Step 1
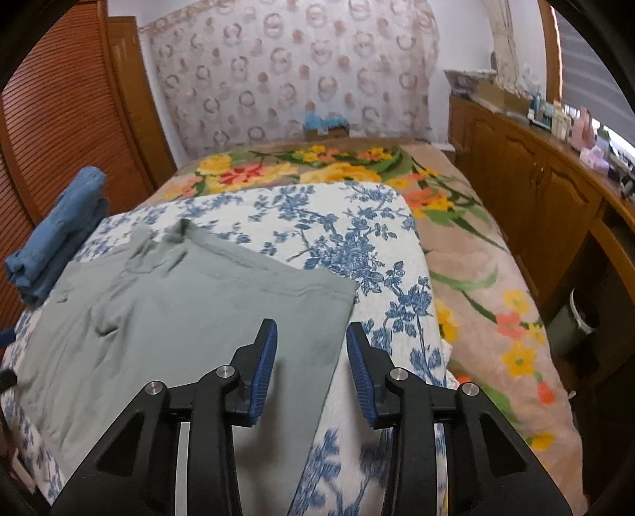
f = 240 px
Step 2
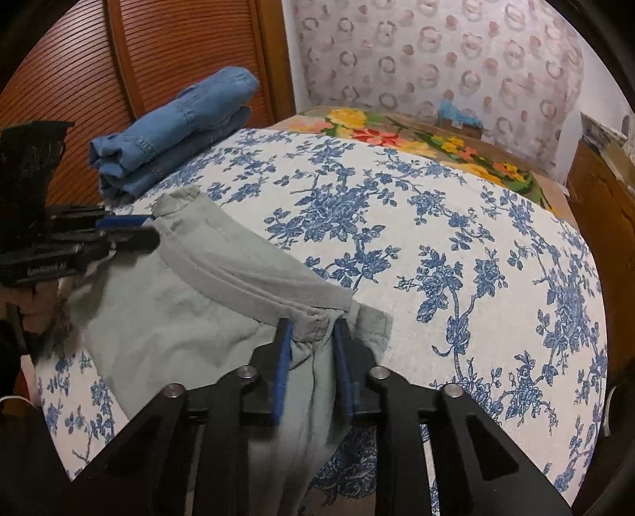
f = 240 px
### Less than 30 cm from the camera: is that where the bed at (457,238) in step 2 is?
yes

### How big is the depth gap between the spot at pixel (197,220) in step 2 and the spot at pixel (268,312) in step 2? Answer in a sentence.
The gap is 6.0 cm.

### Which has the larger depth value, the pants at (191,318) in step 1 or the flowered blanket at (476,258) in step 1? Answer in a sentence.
The flowered blanket is more distant.

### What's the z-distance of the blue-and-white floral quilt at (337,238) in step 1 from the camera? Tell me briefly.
About 24.0 cm.

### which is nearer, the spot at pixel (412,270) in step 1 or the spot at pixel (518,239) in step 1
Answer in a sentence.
The spot at pixel (412,270) in step 1 is closer to the camera.

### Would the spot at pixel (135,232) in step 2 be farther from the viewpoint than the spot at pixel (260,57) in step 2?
no

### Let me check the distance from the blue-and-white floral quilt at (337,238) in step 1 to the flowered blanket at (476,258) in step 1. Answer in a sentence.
My estimate is 49.2 cm.

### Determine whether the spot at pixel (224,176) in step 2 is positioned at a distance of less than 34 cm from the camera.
yes

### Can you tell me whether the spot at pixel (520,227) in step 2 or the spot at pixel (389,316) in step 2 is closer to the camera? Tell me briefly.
Closer: the spot at pixel (389,316) in step 2

